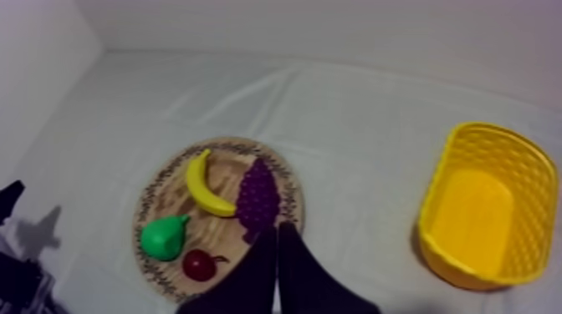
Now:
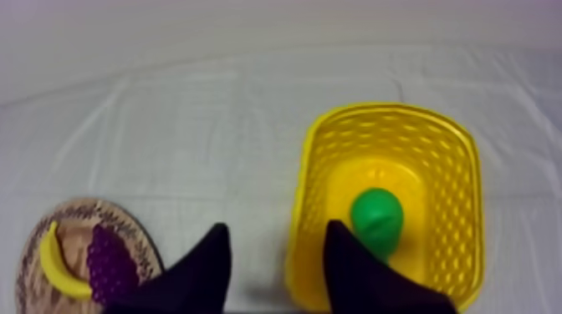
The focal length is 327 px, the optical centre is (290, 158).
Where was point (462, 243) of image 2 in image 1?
[535, 242]
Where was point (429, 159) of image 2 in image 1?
[522, 182]
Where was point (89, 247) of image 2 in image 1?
[247, 173]
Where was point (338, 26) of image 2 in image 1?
[476, 73]
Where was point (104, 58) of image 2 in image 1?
[286, 40]
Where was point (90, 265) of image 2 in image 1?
[243, 187]
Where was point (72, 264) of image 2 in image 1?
[213, 187]
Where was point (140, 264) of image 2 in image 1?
[284, 199]
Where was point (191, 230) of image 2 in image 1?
[336, 186]
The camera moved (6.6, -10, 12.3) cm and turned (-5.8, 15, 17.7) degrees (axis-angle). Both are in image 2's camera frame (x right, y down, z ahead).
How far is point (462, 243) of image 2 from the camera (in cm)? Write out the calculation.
Same point in image 1: (535, 242)
Lens distortion: too large to triangulate
Depth by eye ≈ 28.6 cm
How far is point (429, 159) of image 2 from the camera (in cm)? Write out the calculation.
Same point in image 1: (522, 182)
Lens distortion: too large to triangulate
Depth by eye ≈ 35.0 cm
